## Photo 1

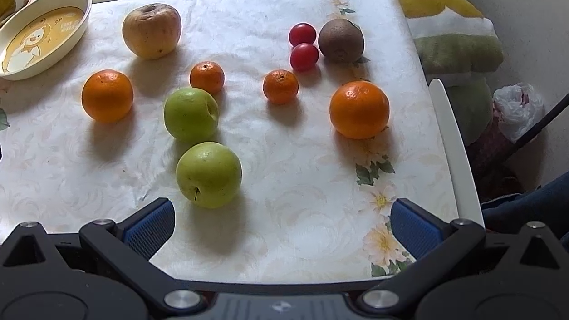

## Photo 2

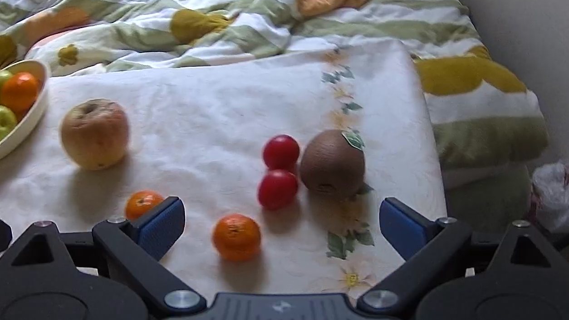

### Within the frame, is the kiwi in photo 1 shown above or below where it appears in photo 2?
above

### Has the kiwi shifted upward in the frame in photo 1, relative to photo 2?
yes

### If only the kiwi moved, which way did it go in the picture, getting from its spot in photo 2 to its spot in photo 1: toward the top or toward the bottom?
toward the top

